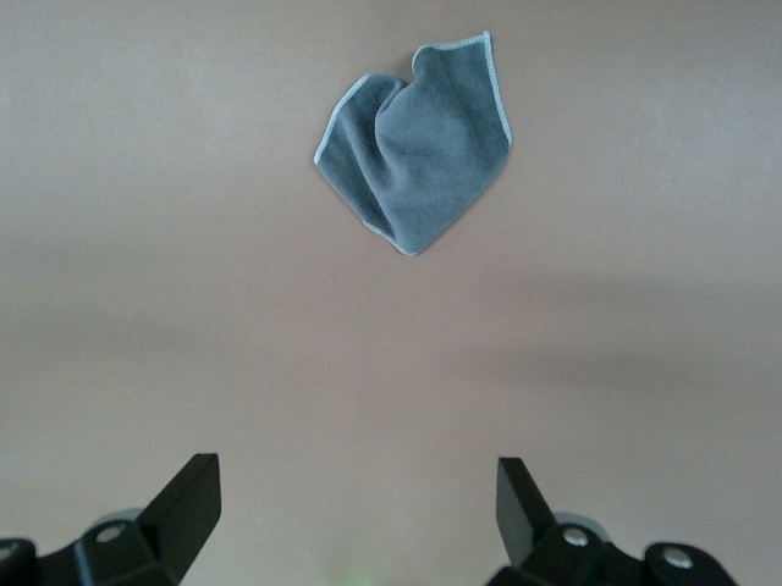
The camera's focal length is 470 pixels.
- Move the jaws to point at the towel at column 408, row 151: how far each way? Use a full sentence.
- In the wrist camera view, aligning the jaws with the towel at column 408, row 151 takes a move of 2.9 centimetres to the right and 16.9 centimetres up.
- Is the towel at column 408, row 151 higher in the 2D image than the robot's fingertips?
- Yes.
